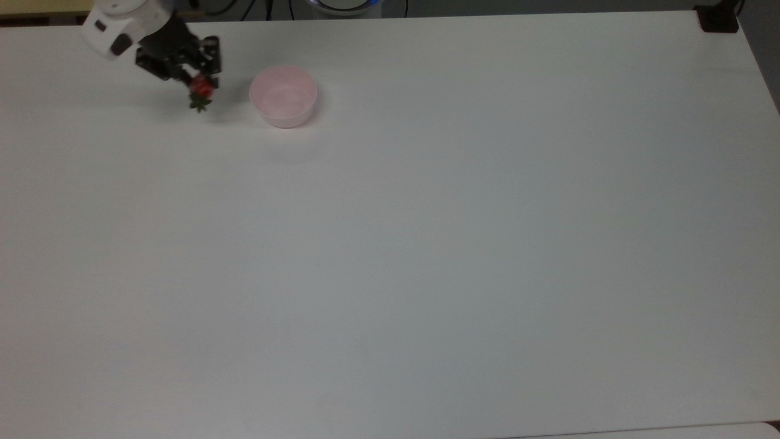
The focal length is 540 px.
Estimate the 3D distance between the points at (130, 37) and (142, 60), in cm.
12.0
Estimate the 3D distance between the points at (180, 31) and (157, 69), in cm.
11.2
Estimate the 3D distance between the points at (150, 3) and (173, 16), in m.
0.066
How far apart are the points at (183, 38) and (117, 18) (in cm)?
10.0
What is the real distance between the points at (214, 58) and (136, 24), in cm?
14.4
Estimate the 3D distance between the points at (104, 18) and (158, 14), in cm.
6.8
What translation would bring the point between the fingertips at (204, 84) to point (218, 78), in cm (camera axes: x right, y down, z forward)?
3.0, -0.5, -1.8
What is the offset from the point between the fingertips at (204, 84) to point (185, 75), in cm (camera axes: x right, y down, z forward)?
-2.2, -0.7, -2.7
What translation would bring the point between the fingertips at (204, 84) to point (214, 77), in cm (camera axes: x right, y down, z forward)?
2.5, -0.5, -2.6
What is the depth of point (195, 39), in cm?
82.6
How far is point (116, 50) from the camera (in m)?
0.726
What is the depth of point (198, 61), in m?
0.861
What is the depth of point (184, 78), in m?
0.898
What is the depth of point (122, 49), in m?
0.731
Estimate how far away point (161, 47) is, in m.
0.777
